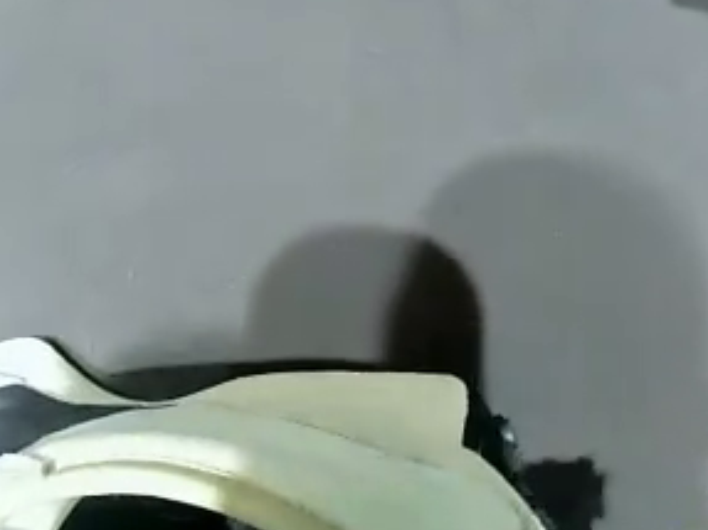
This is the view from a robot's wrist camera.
[request] How distant is the spot at column 114, row 282 from the spot at column 361, row 265?
(A) 3.6 inches
(B) 2.3 inches
[reply] (A) 3.6 inches
[request] What is the true 3D distance from the spot at column 393, row 156 to the spot at column 654, row 435?
(A) 4.9 inches
(B) 21.8 inches
(C) 10.3 inches
[reply] (A) 4.9 inches
[request] Quick one: depth of the spot at column 654, row 435?
(A) 3.7 inches
(B) 2.5 inches
(C) 5.5 inches
[reply] (C) 5.5 inches
[request] The spot at column 408, row 398 from the spot at column 556, row 149, distance?
(A) 20.8 inches
(B) 3.6 inches
(C) 11.6 inches
(D) 6.5 inches
[reply] (B) 3.6 inches
[request] Depth reading at the spot at column 114, row 282?
(A) 7.0 inches
(B) 14.8 inches
[reply] (A) 7.0 inches
[request] Find the depth of the spot at column 556, row 149.
(A) 6.2 inches
(B) 3.6 inches
[reply] (A) 6.2 inches
